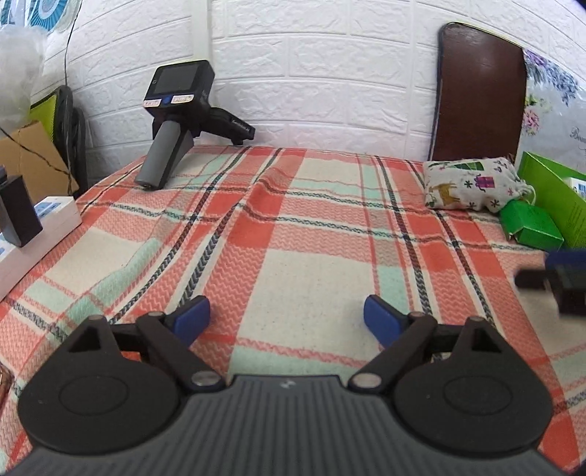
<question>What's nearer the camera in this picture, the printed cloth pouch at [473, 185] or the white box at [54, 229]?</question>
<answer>white box</answer>
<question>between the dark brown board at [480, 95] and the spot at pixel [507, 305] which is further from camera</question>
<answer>dark brown board at [480, 95]</answer>
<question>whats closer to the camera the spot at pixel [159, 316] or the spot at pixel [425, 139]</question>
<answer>spot at pixel [159, 316]</answer>
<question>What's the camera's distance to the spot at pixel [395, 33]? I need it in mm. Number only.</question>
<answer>298</answer>
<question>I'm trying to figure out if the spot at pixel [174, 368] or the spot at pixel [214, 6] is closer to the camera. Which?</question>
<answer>spot at pixel [174, 368]</answer>
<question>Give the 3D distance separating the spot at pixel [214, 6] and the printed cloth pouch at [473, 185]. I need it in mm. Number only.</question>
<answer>440</answer>
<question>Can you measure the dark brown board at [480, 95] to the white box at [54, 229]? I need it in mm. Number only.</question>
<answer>575</answer>
